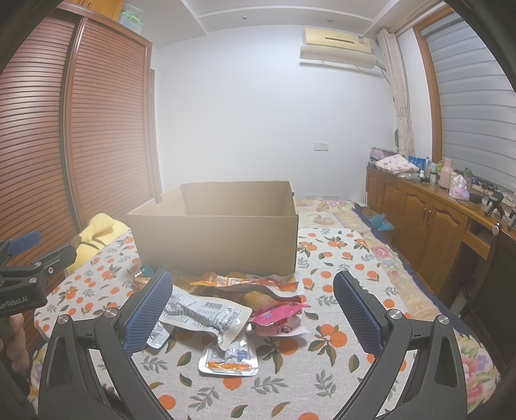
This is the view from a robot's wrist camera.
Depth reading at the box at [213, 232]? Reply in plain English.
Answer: Somewhere near 30.4 cm.
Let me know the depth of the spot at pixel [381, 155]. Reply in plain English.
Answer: 174.5 cm from the camera.
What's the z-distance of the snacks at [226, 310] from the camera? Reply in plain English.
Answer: Roughly 23.1 cm.
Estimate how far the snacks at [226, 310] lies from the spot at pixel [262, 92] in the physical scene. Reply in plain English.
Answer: They're about 220.0 cm apart.
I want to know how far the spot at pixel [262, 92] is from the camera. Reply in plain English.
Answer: It's about 188.2 cm away.
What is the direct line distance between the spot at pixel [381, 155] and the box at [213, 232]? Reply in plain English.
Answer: Roughly 214.2 cm in a straight line.
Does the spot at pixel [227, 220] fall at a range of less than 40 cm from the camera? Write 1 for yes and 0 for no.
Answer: 1
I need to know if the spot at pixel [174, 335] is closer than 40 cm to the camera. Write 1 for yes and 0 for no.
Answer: 1
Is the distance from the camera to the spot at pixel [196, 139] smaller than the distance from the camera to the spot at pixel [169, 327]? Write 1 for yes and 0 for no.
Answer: 0
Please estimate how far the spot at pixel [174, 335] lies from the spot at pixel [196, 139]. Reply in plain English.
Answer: Roughly 224.6 cm in a straight line.
